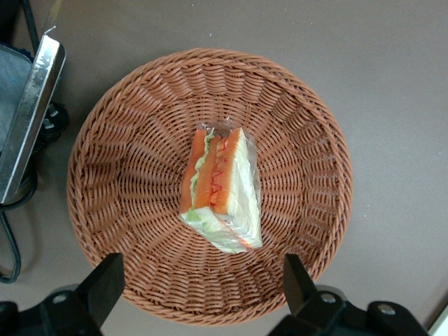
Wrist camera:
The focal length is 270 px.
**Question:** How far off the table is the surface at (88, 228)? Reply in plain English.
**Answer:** It's 5.0 cm up.

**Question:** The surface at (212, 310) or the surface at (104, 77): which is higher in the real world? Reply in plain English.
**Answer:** It's the surface at (212, 310).

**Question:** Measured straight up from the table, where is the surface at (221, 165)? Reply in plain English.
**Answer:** Its height is 9.3 cm.

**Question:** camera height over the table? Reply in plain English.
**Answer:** It's 32.4 cm up.

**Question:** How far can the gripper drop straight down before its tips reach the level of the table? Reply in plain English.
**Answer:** I'd estimate 17.2 cm.

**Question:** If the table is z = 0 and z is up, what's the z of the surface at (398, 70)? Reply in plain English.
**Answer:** It's 0.0 cm up.

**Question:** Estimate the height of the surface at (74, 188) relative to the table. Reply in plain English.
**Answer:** It's 5.4 cm up.

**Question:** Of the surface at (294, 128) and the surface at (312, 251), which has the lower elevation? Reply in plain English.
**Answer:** The surface at (294, 128) is lower.

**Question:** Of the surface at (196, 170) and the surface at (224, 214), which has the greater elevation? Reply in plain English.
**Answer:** It's the surface at (224, 214).

